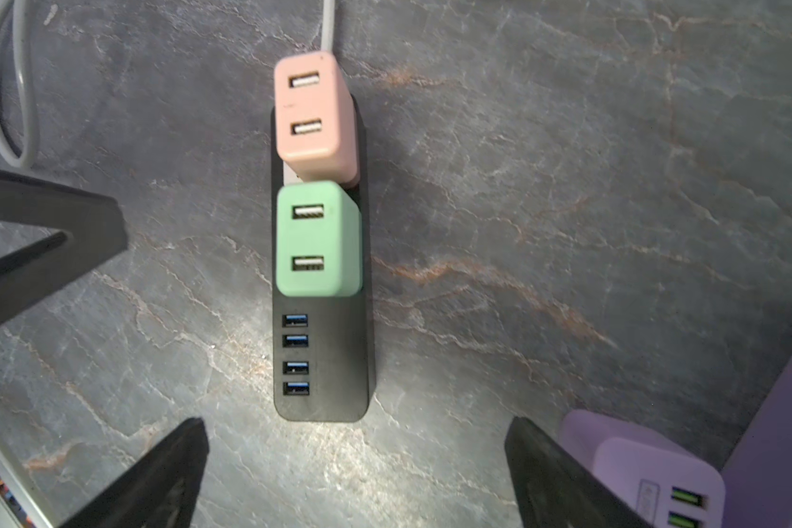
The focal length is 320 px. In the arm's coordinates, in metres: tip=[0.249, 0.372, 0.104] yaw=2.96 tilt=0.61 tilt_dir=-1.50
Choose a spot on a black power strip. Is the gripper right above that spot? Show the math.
Black power strip: pixel (322, 354)
Going straight down, the gripper lands at: (372, 380)
Offset right in the image ≈ -0.026 m
Offset up in the image ≈ 0.012 m
Image right, in the arm's axes = (cos(yaw), sin(yaw)) = (cos(2.96), sin(2.96)) = (-0.984, 0.181)
Image up, in the arm's axes = (-sin(yaw), cos(yaw)) = (-0.181, -0.984)
Move = offset right × image right + offset up × image up = -0.026 × (-0.984, 0.181) + 0.012 × (-0.181, -0.984) = (0.023, -0.017) m
New position = tip + move = (0.249, 0.372) + (0.023, -0.017) = (0.272, 0.355) m
Length of the move = √(0.023² + (-0.017)²) = 0.029 m
Lined up (within 0.02 m)? 0.029 ≥ 0.02, so no
